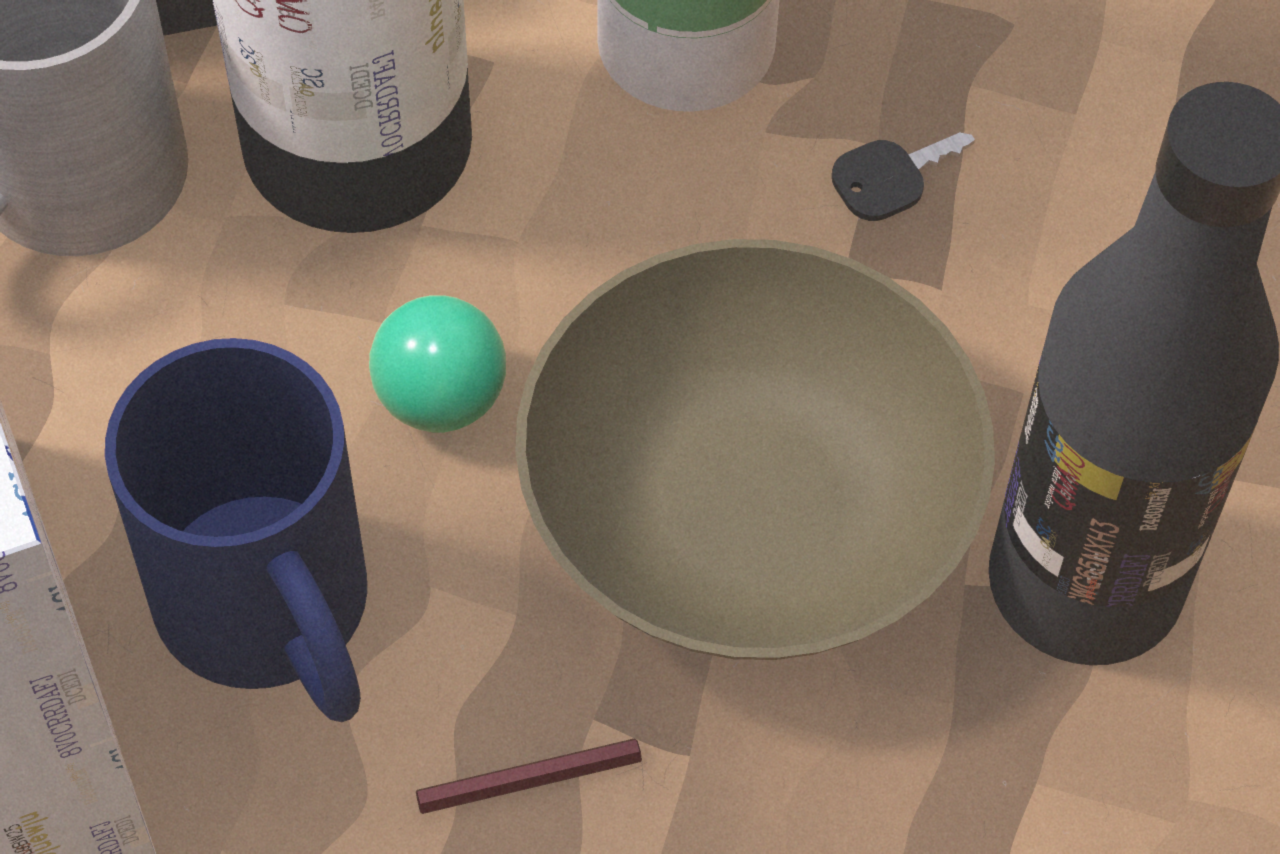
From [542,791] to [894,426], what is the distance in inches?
6.19

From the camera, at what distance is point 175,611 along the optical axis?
826 mm

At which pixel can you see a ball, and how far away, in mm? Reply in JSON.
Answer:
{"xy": [437, 363], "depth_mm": 870}

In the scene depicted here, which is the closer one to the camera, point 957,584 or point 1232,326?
point 1232,326

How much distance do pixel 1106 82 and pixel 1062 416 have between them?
0.784 ft

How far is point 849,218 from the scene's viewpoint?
37.16 inches

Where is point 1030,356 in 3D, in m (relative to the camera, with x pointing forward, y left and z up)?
(0.919, -0.123, 0.022)

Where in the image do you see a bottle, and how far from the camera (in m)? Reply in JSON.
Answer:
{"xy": [1146, 395], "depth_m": 0.739}

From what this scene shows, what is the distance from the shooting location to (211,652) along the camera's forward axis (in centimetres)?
84.1

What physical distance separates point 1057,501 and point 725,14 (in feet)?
0.70

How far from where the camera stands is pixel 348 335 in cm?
92.0

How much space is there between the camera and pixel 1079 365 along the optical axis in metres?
0.75

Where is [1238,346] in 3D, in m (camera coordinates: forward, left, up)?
(0.732, -0.151, 0.020)

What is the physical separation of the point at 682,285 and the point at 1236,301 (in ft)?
0.72

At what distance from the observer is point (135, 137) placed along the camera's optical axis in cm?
89.7

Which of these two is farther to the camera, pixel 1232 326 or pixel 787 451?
pixel 787 451

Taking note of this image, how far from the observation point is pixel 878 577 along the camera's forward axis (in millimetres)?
866

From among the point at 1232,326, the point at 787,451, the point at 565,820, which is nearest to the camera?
the point at 1232,326

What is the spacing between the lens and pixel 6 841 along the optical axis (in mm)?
743
